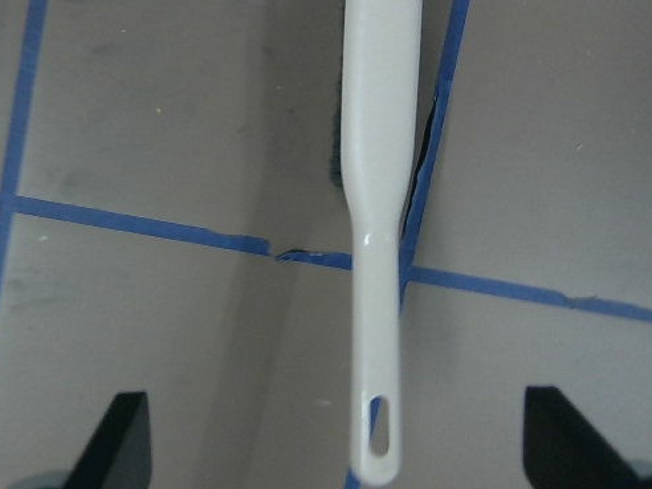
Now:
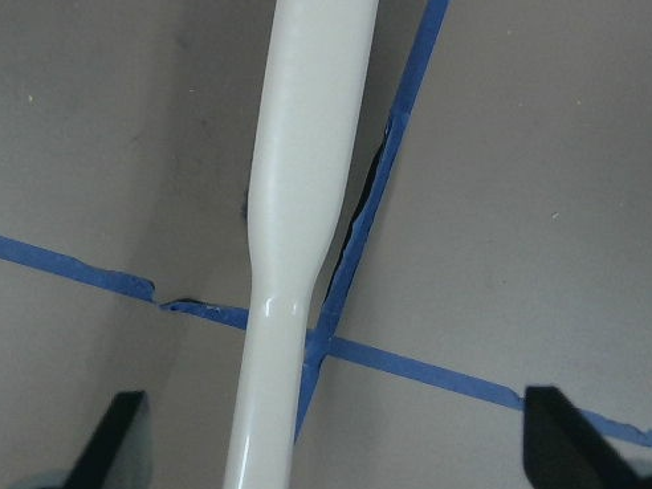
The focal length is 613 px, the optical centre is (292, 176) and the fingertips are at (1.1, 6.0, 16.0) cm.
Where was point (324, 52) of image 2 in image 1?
[386, 45]
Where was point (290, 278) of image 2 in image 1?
[381, 219]
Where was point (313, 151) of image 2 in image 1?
[387, 122]
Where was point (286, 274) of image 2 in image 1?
[378, 217]
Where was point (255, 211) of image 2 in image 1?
[347, 172]
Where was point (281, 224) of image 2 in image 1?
[370, 180]
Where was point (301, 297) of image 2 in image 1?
[391, 232]
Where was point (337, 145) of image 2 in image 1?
[404, 114]
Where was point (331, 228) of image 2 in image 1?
[407, 178]
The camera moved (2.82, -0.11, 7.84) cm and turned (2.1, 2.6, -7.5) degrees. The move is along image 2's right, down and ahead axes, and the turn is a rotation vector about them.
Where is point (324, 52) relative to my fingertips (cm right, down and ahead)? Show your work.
In image 1: (386, 45)
Lens distortion: small
Corrected for the turn = (386, 45) rotated by (-2.1, -2.6, 7.5) degrees = (372, 80)
Disparity in x = 372 - 324 = 48 px
Pixels from centre = 372 - 292 = 80 px
Depth = (focal length · move right - pixels from centre · move ahead) / disparity = (613 · 2.82 - 80 · 7.84) / 48 = (1728.66 - 627.2) / 48 = 1101.46 / 48 = 22.9 cm
Right of the camera = (x - centre x) · depth / focal length = (324 - 292) · 22.9 / 613 = 1.2 cm
Down from the camera = (y - centre y) · depth / focal length = (52 - 176) · 22.9 / 613 = -4.6 cm
Offset = (right, down, depth) - fingertips = (1.2, -4.6, 22.9) - (1.1, 6.0, 16.0) = (0.1, -10.6, 6.9) cm
Between the fingers? no
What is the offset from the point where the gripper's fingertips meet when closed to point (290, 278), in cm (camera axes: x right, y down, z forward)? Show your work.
In image 1: (381, 219)
Lens distortion: small
Corrected for the turn = (381, 219) rotated by (-2.1, -2.6, 7.5) degrees = (345, 251)
Disparity in x = 345 - 290 = 55 px
Pixels from centre = 345 - 292 = 53 px
Depth = (focal length · move right - pixels from centre · move ahead) / disparity = (613 · 2.82 - 53 · 7.84) / 55 = (1728.66 - 415.52) / 55 = 1313.14 / 55 = 23.9 cm
Right of the camera = (x - centre x) · depth / focal length = (290 - 292) · 23.9 / 613 = -0.1 cm
Down from the camera = (y - centre y) · depth / focal length = (278 - 176) · 23.9 / 613 = 4.0 cm
Offset = (right, down, depth) - fingertips = (-0.1, 4.0, 23.9) - (1.1, 6.0, 16.0) = (-1.2, -2.0, 7.9) cm
Between the fingers? no
